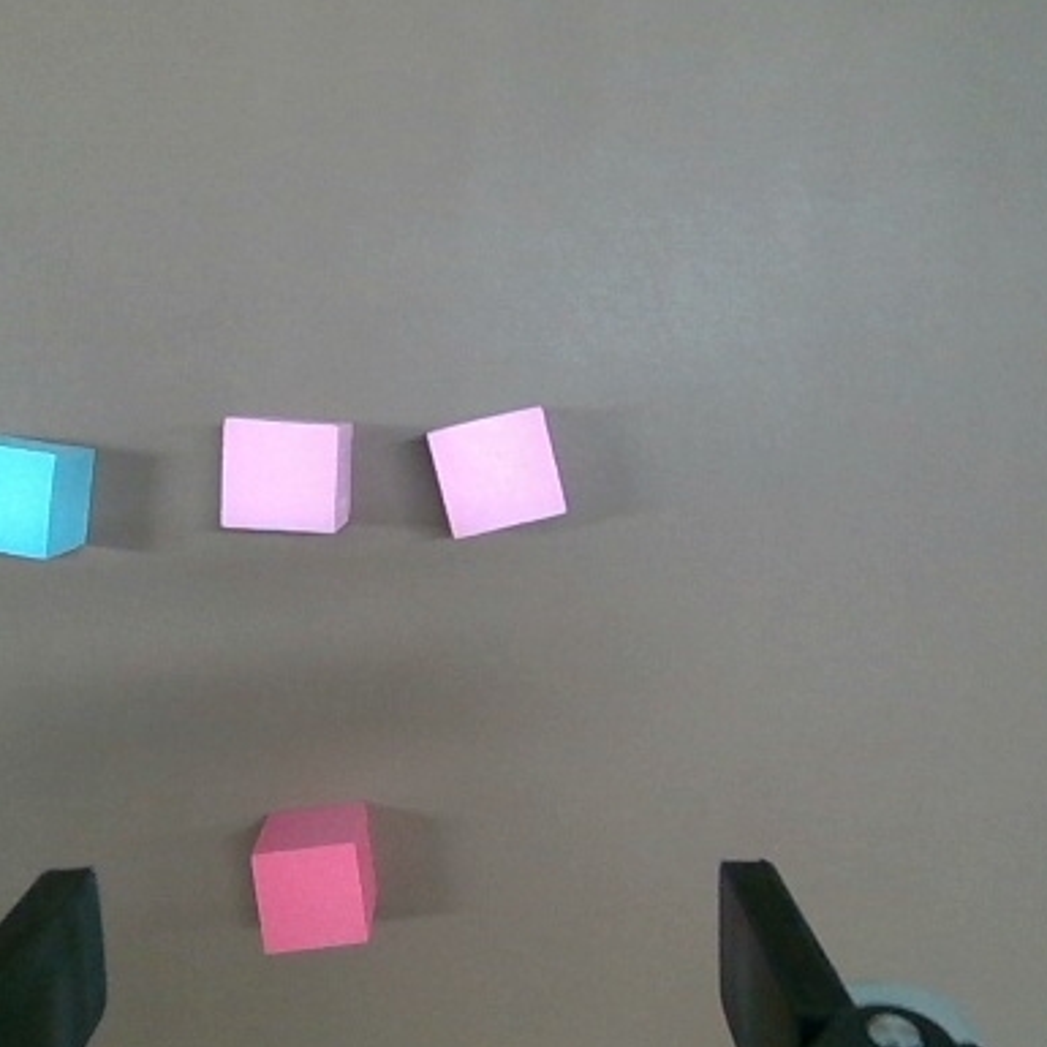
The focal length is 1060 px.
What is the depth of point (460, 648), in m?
0.631
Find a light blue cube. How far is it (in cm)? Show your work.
Position in the image: (14, 499)
Opposite edges: (10, 554), (20, 440)
Size in pixels = sqrt((20 - 10)**2 + (554 - 440)**2) = 114 px
True size ~ 6.2 cm
Depth = focal length * true size / size in pixels = 1060 * 6.2 / 114 = 57.6 cm
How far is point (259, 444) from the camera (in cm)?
56.4
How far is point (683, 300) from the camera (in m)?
0.611
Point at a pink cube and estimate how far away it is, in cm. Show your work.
Position in the image: (316, 885)
Opposite edges: (306, 808), (321, 946)
Size in pixels = sqrt((321 - 306)**2 + (946 - 808)**2) = 139 px
True size ~ 7.8 cm
Depth = focal length * true size / size in pixels = 1060 * 7.8 / 139 = 59.5 cm
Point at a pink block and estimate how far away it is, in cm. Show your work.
Position in the image: (496, 466)
Opposite edges: (441, 486), (552, 459)
Size in pixels = sqrt((552 - 441)**2 + (486 - 459)**2) = 114 px
True size ~ 6.1 cm
Depth = focal length * true size / size in pixels = 1060 * 6.1 / 114 = 56.7 cm
